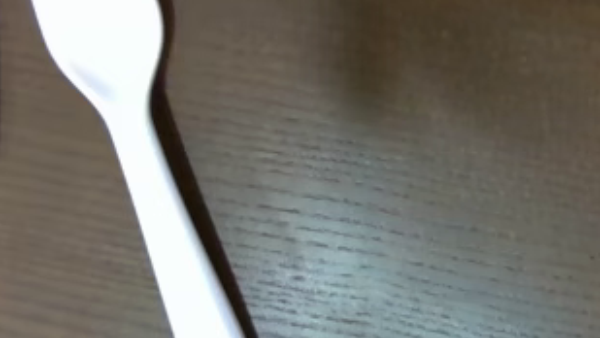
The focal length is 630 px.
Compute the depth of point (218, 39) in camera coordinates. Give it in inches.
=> Around 7.3 inches.
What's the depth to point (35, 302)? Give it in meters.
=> Around 0.212 meters.
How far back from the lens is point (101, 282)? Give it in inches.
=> Around 8.1 inches.
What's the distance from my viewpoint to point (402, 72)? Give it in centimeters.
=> Around 17.7 centimeters.
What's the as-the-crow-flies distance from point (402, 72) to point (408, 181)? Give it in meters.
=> Around 0.032 meters.
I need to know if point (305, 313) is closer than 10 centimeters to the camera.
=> Nope.
